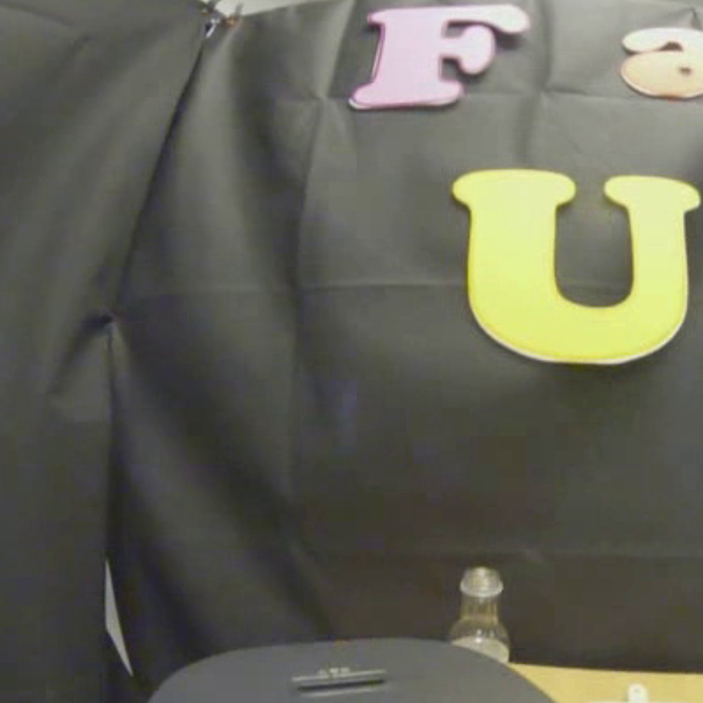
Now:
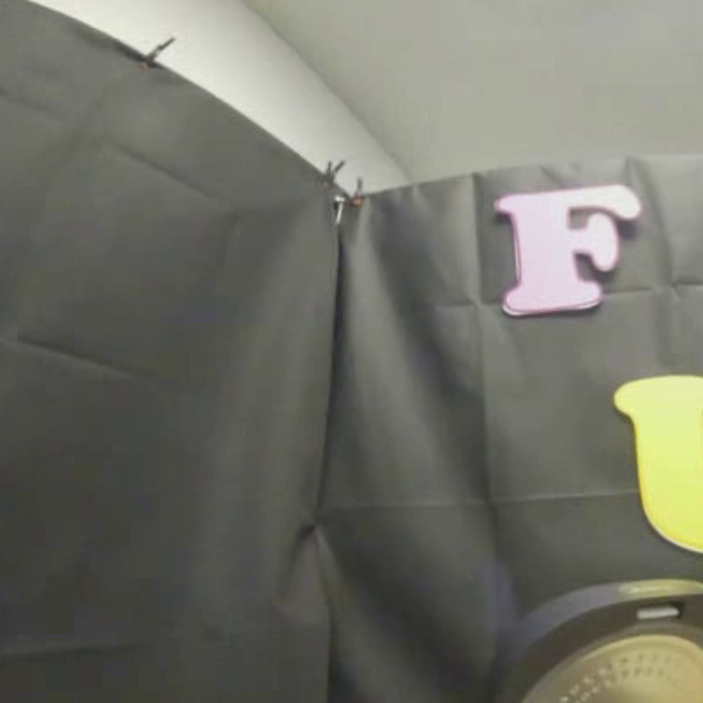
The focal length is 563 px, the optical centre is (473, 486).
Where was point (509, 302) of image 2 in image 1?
[357, 97]
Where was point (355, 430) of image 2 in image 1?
[167, 226]
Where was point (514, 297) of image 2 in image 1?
[364, 93]
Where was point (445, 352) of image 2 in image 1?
[276, 144]
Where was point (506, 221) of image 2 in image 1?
[376, 30]
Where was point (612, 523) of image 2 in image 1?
[431, 315]
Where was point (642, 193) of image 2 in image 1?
[534, 14]
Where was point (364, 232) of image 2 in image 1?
[227, 45]
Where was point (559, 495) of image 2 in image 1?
[374, 281]
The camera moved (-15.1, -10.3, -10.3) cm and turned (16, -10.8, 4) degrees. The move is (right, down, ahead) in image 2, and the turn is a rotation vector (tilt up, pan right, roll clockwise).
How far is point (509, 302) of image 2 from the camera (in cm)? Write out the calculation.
Match in image 1: (357, 97)
Lens distortion: too large to triangulate
Depth ≈ 101.1 cm
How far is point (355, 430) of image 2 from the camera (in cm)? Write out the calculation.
Match in image 1: (167, 226)
Lens distortion: too large to triangulate
Depth ≈ 102.2 cm
